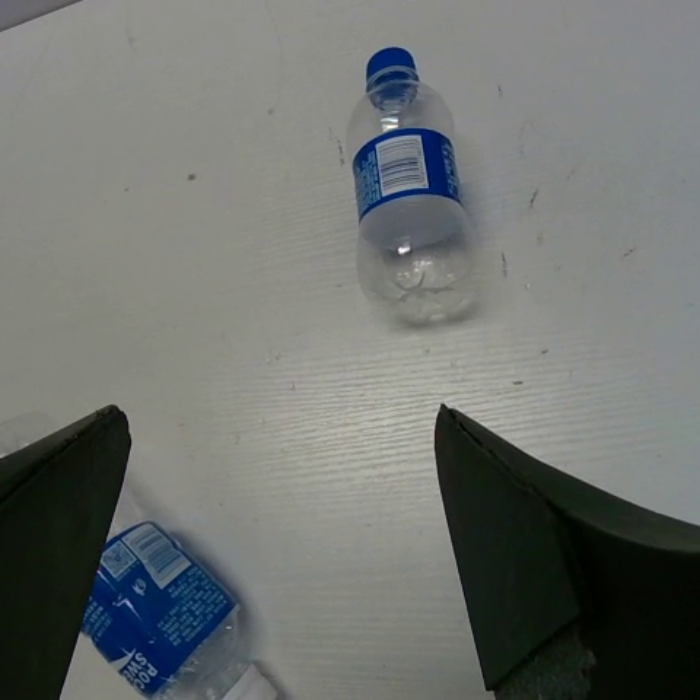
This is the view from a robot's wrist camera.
Q1. whats the distance gripper tips -> the blue label at 156,604
(Unit: centimetres) No need to be exact. Tell me briefly.
A1. Around 18 cm, I'd say.

Q2. whats the distance gripper tips -> the bottle at 416,232
(Unit: centimetres) No need to be exact. Tell me briefly.
A2. Around 19 cm, I'd say.

